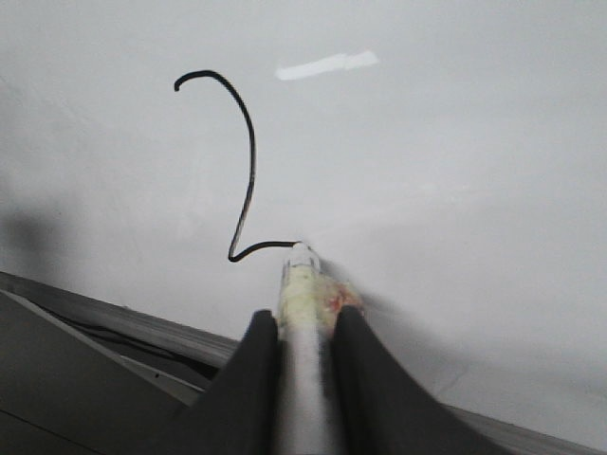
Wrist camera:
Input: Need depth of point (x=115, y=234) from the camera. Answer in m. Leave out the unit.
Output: 0.307
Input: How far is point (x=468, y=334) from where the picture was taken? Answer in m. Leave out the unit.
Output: 0.180
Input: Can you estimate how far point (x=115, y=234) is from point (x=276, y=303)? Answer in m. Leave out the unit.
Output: 0.135
